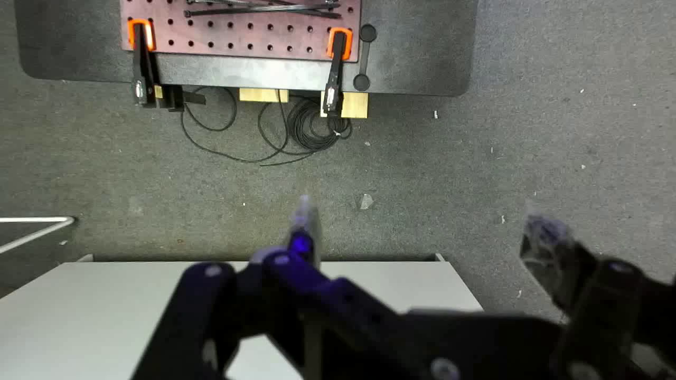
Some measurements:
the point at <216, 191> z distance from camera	119.1 cm
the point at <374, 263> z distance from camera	112.2 cm
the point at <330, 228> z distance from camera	119.9 cm
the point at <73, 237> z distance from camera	124.4 cm
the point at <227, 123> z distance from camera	115.3 cm
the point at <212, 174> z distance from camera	118.2 cm
